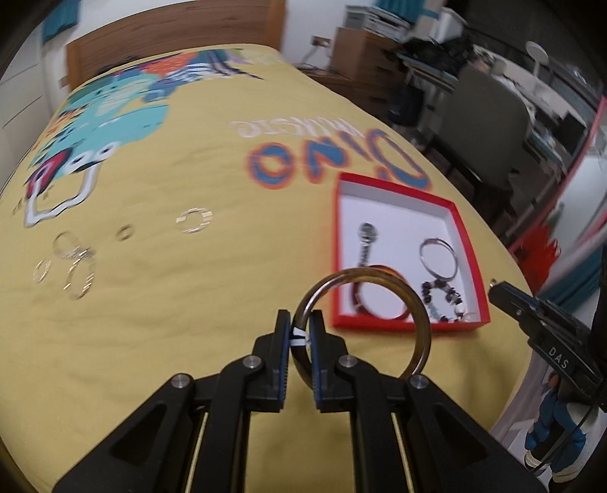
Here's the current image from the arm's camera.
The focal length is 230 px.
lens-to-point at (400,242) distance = 0.296 metres
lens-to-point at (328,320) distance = 0.224 metres
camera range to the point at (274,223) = 0.278 metres
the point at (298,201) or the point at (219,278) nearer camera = the point at (219,278)
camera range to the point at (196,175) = 0.306 metres
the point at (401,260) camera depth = 0.279 metres
